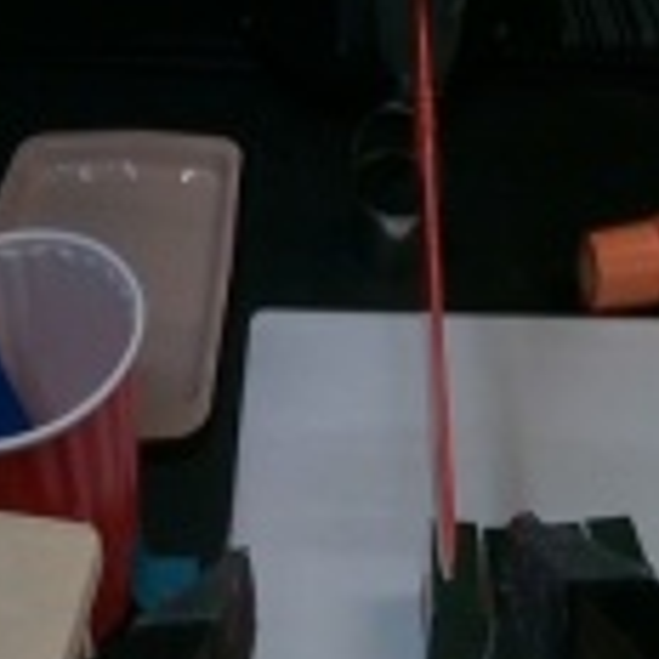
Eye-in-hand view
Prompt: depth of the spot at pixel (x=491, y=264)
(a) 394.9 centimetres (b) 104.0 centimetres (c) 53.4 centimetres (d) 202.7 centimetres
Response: c

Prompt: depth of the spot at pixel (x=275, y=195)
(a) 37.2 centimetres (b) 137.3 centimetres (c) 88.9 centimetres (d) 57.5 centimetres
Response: d

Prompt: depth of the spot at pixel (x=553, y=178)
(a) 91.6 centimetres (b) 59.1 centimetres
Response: b

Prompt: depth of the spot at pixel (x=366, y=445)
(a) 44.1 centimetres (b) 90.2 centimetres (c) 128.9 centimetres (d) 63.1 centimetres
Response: a

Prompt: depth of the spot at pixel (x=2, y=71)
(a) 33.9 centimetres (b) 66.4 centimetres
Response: b

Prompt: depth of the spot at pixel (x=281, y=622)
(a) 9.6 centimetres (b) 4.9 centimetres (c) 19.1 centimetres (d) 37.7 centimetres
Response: d

